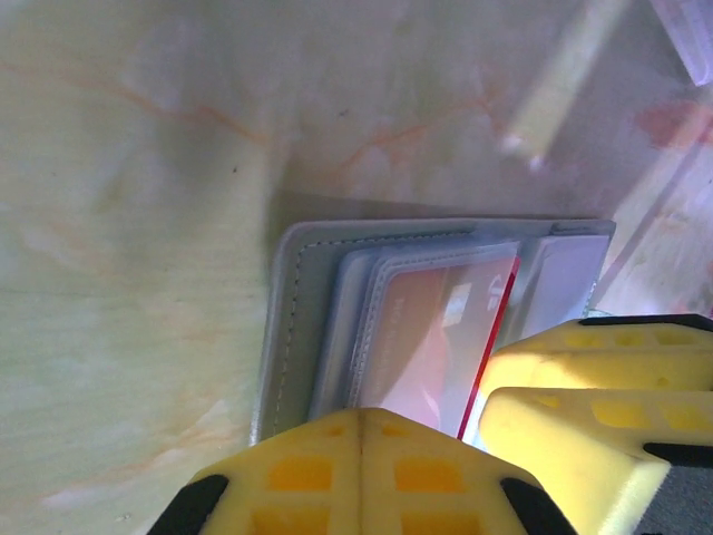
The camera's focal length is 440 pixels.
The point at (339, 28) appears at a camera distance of 7.0 centimeters.
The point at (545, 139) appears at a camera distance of 12.5 centimeters.
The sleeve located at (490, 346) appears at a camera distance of 13.2 centimeters.
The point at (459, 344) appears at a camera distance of 11.9 centimeters.
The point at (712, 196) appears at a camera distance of 30.3 centimeters.
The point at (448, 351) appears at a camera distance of 11.6 centimeters.
